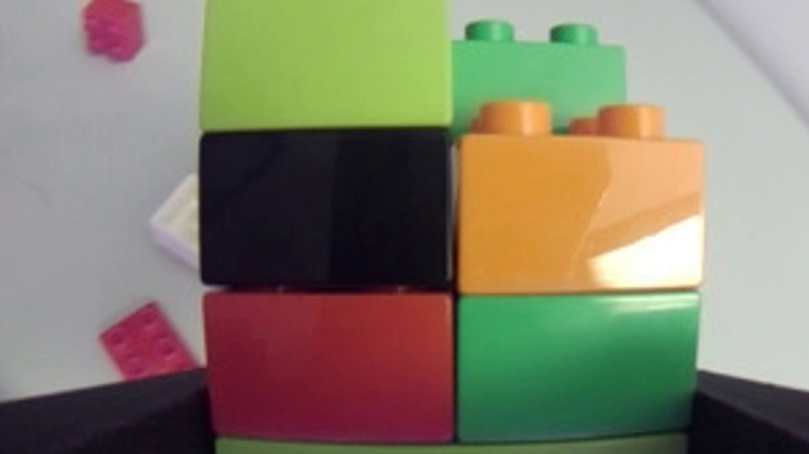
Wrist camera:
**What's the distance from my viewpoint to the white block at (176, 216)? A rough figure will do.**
248 millimeters

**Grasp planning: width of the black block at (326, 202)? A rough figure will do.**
20 millimeters

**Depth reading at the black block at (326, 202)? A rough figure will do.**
78 millimeters

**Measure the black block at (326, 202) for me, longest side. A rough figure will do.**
33 millimeters

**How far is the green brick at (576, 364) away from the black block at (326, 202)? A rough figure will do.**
39 millimeters

